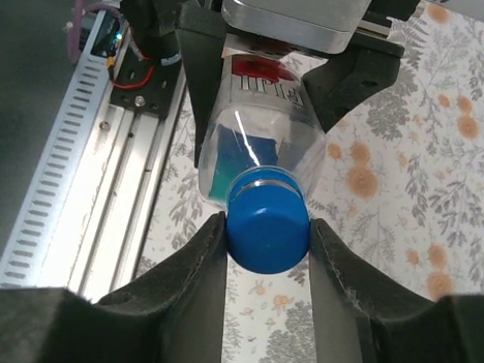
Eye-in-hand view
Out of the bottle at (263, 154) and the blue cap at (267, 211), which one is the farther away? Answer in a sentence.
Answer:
In terms of distance to the camera, between the bottle at (263, 154) and the blue cap at (267, 211) the larger belongs to the bottle.
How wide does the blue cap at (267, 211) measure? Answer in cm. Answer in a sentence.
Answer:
The blue cap at (267, 211) is approximately 2.8 centimetres in width.
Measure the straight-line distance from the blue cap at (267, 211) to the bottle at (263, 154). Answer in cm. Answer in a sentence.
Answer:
The bottle at (263, 154) lies at a distance from the blue cap at (267, 211) of about 4.6 centimetres.
